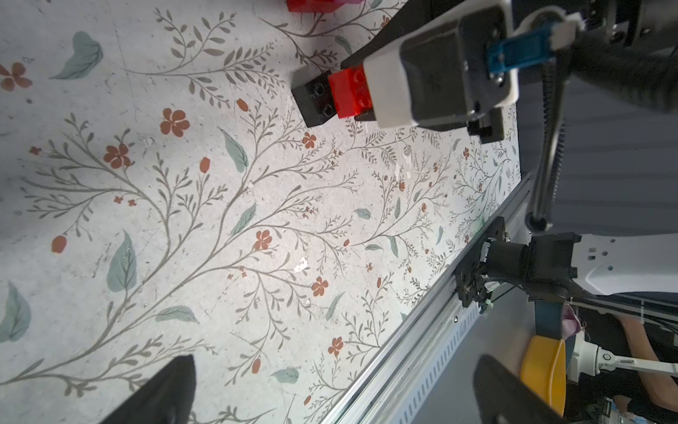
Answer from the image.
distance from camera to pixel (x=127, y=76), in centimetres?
15.6 cm.
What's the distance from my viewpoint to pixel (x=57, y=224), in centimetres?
14.0 cm.
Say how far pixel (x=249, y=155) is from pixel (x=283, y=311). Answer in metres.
0.121 m.
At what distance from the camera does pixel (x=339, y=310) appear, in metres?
0.285 m.
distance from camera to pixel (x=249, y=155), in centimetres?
21.0 cm.
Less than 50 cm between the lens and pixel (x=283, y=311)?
Yes.
